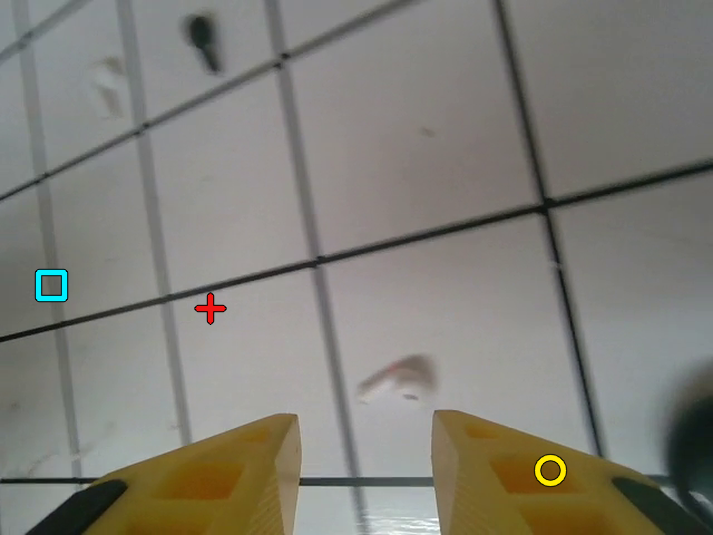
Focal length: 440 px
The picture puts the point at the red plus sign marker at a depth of 232 mm.
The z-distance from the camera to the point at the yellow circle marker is 68 mm.
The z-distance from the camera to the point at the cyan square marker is 291 mm.
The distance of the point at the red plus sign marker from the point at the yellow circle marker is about 196 mm.
